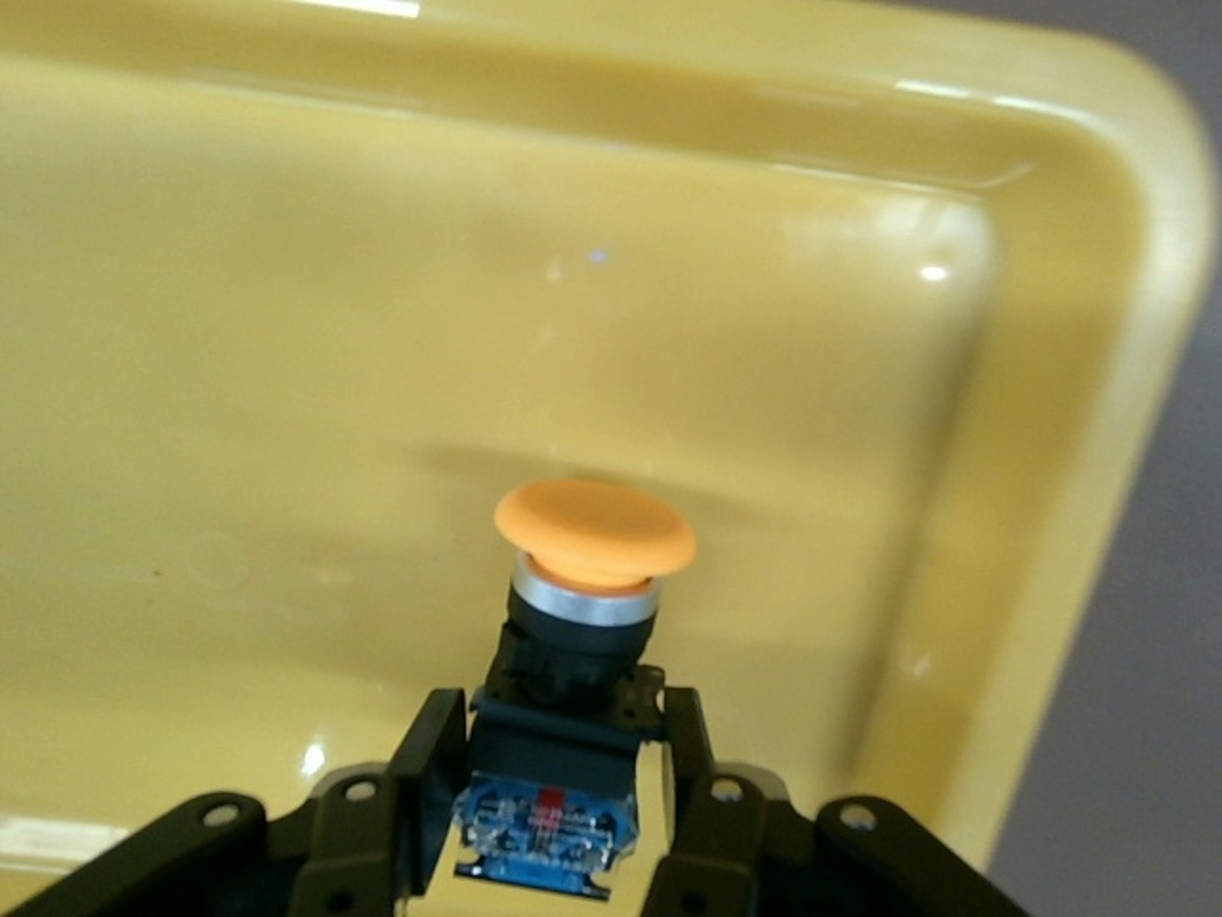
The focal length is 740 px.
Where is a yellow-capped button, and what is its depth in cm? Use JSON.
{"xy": [596, 535], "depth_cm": 13.8}
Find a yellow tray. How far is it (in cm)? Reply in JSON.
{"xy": [833, 276], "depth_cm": 16.0}
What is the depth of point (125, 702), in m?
0.196
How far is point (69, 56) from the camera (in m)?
0.145
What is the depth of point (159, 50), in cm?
14.2
